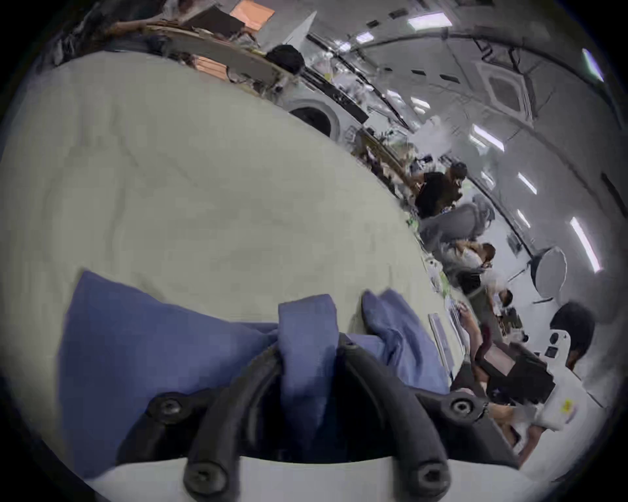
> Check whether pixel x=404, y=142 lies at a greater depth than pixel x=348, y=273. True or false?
True.
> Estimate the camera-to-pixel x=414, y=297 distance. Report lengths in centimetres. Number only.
35.7
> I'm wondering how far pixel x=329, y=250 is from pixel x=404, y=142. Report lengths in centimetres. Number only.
153.2
